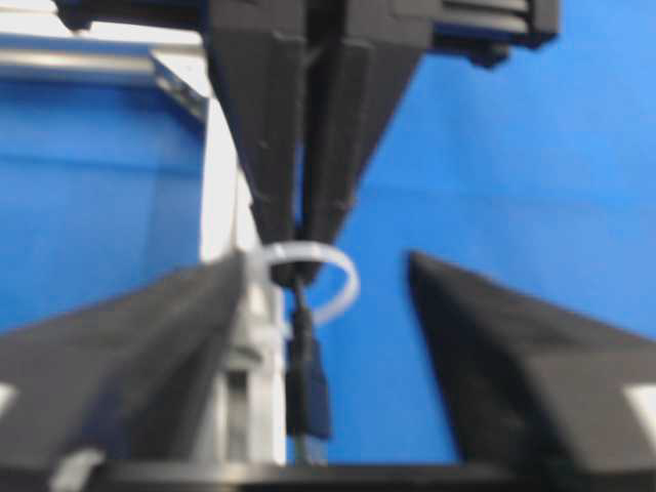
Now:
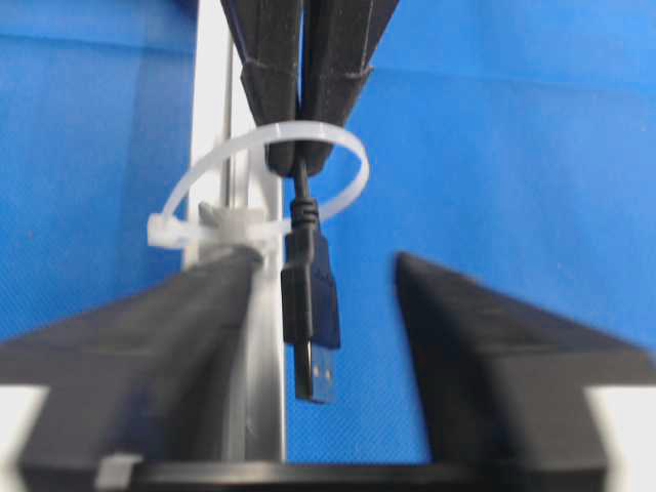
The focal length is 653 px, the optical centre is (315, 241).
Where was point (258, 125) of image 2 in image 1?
[262, 246]
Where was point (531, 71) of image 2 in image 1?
[506, 183]
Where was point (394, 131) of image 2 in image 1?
[383, 240]
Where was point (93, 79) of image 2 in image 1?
[113, 196]
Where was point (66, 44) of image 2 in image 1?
[89, 166]
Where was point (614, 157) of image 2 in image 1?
[584, 260]
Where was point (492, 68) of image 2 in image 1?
[470, 181]
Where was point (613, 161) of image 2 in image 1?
[583, 264]
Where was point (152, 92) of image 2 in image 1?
[165, 208]
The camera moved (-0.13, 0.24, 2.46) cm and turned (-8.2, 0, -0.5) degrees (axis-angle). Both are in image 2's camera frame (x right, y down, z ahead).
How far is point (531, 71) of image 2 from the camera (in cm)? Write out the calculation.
Match in image 1: (506, 183)
Lens distortion: small
With the camera's turn undone = (506, 183) rotated by (8.2, 0, 0.5) degrees = (511, 89)
Disparity in x = 511 - 531 = -20 px
Pixels from centre = 511 - 315 = 196 px
Depth = (focal length · move right - pixels from centre · move ahead) / disparity = (653 · (-0.13) - 196 · 2.46) / (-20) = (-84.89 - 482.16) / (-20) = -567.05 / (-20) = 28.4 cm
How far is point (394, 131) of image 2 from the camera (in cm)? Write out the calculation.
Match in image 1: (383, 240)
Lens distortion: small
With the camera's turn undone = (383, 240) rotated by (8.2, 0, 0.5) degrees = (384, 146)
Disparity in y = 146 - 131 = 15 px
Pixels from centre = 146 - 241 = -95 px
Depth = (focal length · move down - pixels from centre · move ahead) / disparity = (653 · 0.24 - (-95) · 2.46) / 15 = (156.72 - (-233.7)) / 15 = 390.42 / 15 = 26.0 cm
